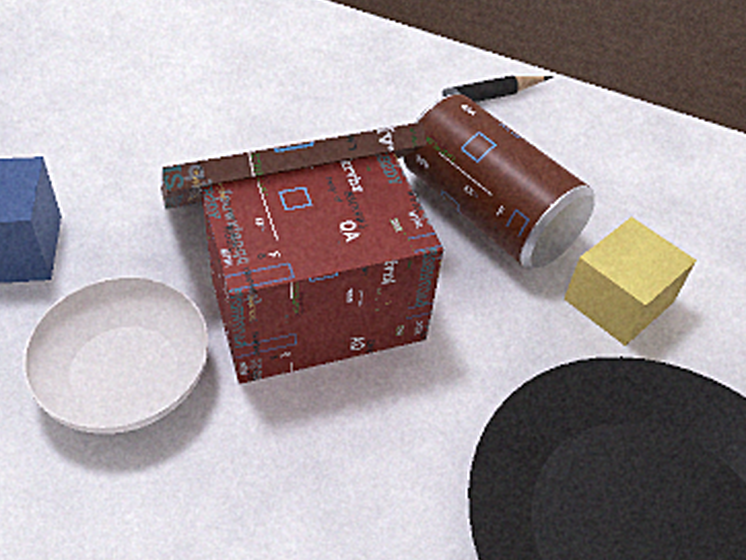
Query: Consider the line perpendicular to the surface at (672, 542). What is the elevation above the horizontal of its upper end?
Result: around 90 deg
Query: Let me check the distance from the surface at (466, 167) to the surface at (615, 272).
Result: around 4.5 inches
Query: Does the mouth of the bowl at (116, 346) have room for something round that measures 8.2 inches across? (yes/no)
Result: no
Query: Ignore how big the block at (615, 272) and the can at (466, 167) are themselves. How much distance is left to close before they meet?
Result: around 0.9 inches
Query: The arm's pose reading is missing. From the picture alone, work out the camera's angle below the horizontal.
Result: around 51 deg
